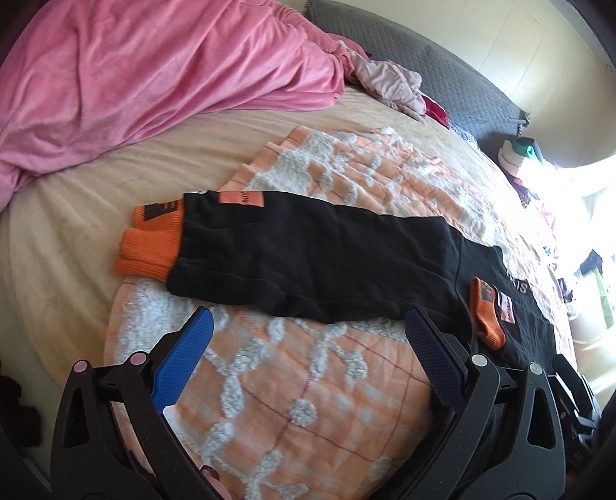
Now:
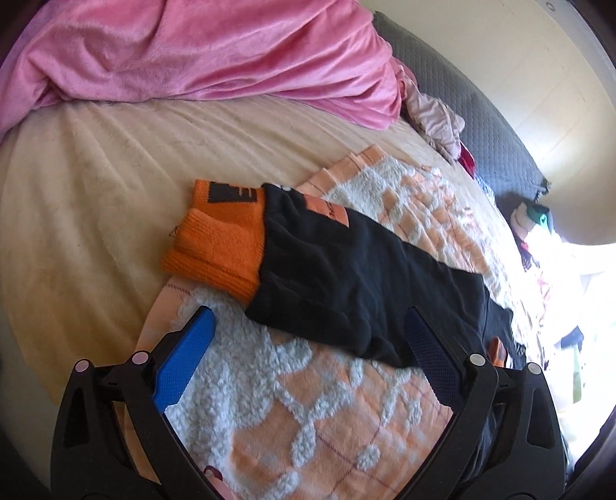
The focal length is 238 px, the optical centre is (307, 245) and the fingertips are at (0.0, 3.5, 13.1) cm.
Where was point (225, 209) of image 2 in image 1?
[154, 221]
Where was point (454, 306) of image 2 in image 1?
[407, 255]
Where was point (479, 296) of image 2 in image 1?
[441, 239]
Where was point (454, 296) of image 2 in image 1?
[406, 245]
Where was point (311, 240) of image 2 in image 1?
[220, 226]
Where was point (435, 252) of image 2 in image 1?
[380, 207]
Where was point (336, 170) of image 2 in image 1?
[259, 161]
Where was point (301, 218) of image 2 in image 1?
[213, 212]
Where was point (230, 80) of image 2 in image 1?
[156, 118]
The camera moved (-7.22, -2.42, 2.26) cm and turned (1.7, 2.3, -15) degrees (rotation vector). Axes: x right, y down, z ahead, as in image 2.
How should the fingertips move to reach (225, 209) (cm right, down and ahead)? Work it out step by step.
Match in image 1: (154, 221)
Lens distortion: too large to triangulate
Estimated depth ≈ 13.7 cm
Right of the camera ≈ -5.0 cm
Down from the camera ≈ -2.2 cm
Offset = (right, down, depth) - fingertips = (-5.0, -2.2, 13.7) - (0.0, 3.5, 13.1) = (-5.0, -5.7, 0.6) cm
Would the fingertips close on that exact spot? no
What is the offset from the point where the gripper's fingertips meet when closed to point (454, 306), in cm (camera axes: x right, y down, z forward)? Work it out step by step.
Match in image 1: (407, 255)
Lens distortion: too large to triangulate
Estimated depth ≈ 22.0 cm
Right of the camera ≈ 16.3 cm
Down from the camera ≈ 6.8 cm
Offset = (right, down, depth) - fingertips = (16.3, 6.8, 22.0) - (0.0, 3.5, 13.1) = (16.3, 3.3, 8.9) cm
Would the fingertips close on that exact spot? no
